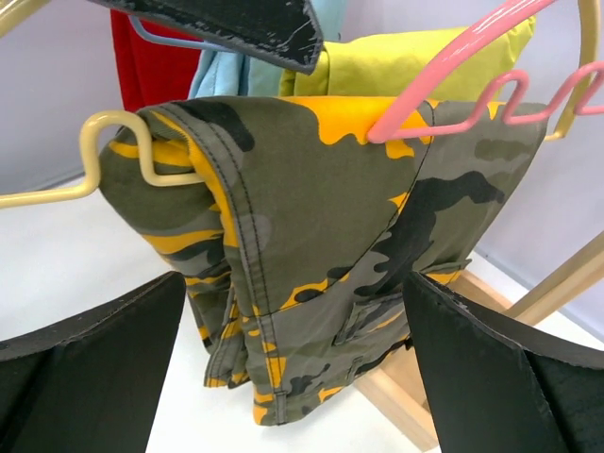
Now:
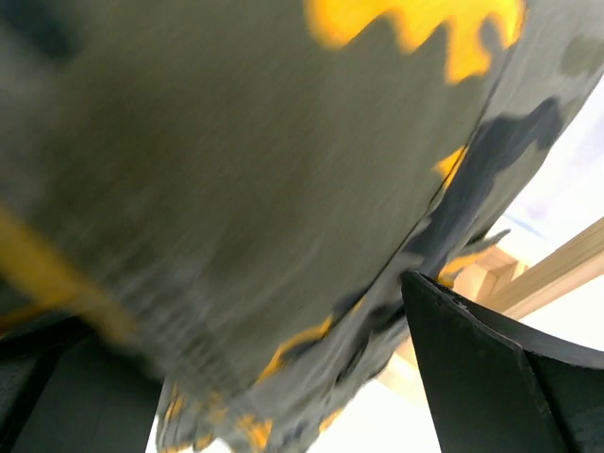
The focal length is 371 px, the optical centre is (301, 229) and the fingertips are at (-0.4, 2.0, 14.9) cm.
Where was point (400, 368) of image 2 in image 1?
[385, 388]
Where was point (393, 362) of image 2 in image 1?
[379, 378]
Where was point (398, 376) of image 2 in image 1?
[383, 395]
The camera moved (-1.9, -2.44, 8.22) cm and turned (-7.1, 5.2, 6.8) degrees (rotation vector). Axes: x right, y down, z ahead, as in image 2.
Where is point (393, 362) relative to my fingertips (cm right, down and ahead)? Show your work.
Same point in image 1: (379, 378)
Lens distortion: small
Without the rotation = (379, 378) rotated by (7.1, -5.2, -6.8) degrees = (356, 317)
Disparity in y = 317 − 362 = -45 px
Pixels from centre = 317 − 229 = 88 px
Depth = (focal length × move down − pixels from centre × move ahead) / disparity = (371 × (-2.44) − 88 × 8.22) / (-45) = (-905.24 − 723.36) / (-45) = -1628.6 / (-45) = 36.2 cm
Right of the camera = (x − centre x) × depth / focal length = (393 − 301) × 36.2 / 371 = 9.0 cm
Down from the camera = (y − centre y) × depth / focal length = (362 − 229) × 36.2 / 371 = 13.0 cm
From the fingertips = (right, down, depth) − fingertips = (9.0, 13.0, 36.2) − (-0.4, 2.0, 14.9) = (9.4, 11.0, 21.3) cm
Between the fingers? no
